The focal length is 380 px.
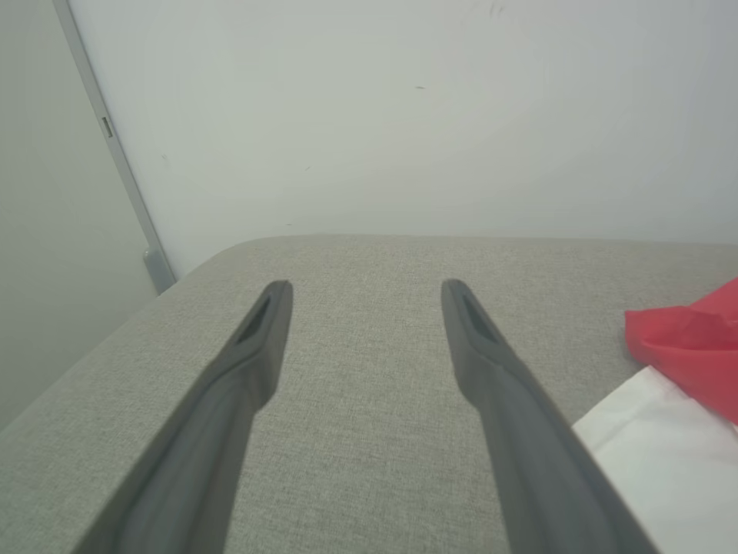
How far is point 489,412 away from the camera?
7.5cm

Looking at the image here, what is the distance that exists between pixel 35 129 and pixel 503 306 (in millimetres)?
774

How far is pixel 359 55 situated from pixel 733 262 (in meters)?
0.542

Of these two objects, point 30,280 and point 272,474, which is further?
point 30,280

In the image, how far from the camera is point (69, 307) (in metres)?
0.698

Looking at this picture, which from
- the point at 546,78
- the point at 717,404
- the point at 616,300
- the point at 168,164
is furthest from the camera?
the point at 168,164

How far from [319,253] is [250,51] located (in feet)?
1.260

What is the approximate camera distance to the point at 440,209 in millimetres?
659

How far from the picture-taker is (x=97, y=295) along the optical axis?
0.750 meters

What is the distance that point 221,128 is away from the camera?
68.7 cm

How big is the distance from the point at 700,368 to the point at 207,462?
0.258m

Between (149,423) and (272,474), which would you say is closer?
(272,474)

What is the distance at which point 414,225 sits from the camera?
27.15 inches

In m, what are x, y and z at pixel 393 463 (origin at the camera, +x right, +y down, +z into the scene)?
(0.014, 0.107, 0.217)

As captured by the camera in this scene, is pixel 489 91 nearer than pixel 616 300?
No

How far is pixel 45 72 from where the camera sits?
0.606 metres

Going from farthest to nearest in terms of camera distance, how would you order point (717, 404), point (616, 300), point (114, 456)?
point (616, 300), point (114, 456), point (717, 404)

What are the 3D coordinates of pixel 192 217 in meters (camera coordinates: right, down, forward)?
(-0.382, -0.130, 0.819)

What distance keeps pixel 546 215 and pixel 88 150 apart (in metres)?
0.840

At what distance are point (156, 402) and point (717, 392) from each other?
36.4cm

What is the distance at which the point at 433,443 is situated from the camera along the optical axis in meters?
0.223

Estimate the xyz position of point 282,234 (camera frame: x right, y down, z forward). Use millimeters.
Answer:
(-178, -89, 780)

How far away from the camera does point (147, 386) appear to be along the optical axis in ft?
0.991
